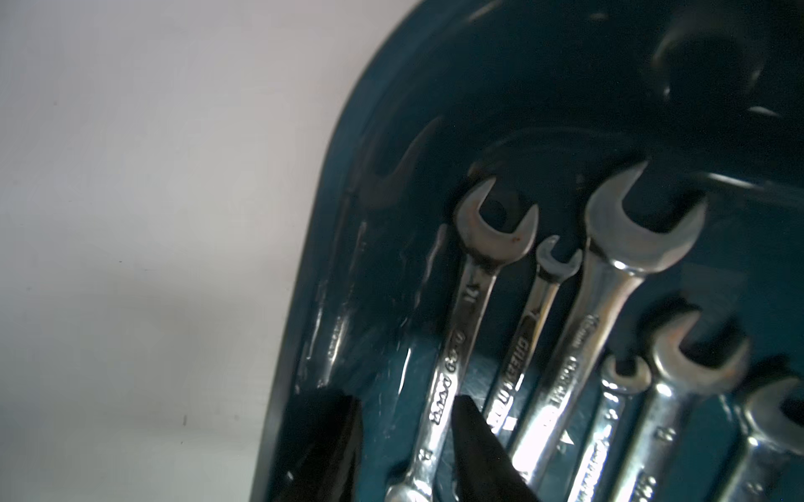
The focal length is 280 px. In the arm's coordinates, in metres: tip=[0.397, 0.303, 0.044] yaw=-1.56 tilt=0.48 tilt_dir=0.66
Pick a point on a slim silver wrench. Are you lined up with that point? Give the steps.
Slim silver wrench: pixel (554, 272)
Spot straight below the gripper: (419, 375)
Error right in the image ≈ 0.048 m
Error up in the image ≈ 0.042 m
Image right, in the arm's axes = (cos(yaw), sin(yaw)) = (cos(-1.56), sin(-1.56)) = (0.011, -1.000)
Image up, in the arm's axes = (-sin(yaw), cos(yaw)) = (1.000, 0.011)
Move = error right × image right + error up × image up = 0.048 × (0.011, -1.000) + 0.042 × (1.000, 0.011) = (0.043, -0.048) m
Target = tip + move = (0.397, 0.303) + (0.043, -0.048) = (0.440, 0.255) m
Distance to move = √(0.043² + (-0.048)²) = 0.064 m
Lined up (within 0.02 m)? 0.064 ≥ 0.02, so no
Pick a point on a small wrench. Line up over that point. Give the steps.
Small wrench: pixel (685, 382)
Spot straight below the gripper: (419, 375)
Error right in the image ≈ 0.091 m
Error up in the image ≈ 0.009 m, ignoring height (the point only appears below the landing spot because of the viewpoint)
Image right, in the arm's axes = (cos(yaw), sin(yaw)) = (cos(-1.56), sin(-1.56)) = (0.011, -1.000)
Image up, in the arm's axes = (-sin(yaw), cos(yaw)) = (1.000, 0.011)
Move = error right × image right + error up × image up = 0.091 × (0.011, -1.000) + 0.009 × (1.000, 0.011) = (0.010, -0.091) m
Target = tip + move = (0.397, 0.303) + (0.010, -0.091) = (0.407, 0.212) m
Distance to move = √(0.010² + (-0.091)²) = 0.092 m
Already lined up (within 0.02 m)? 0.092 ≥ 0.02, so no
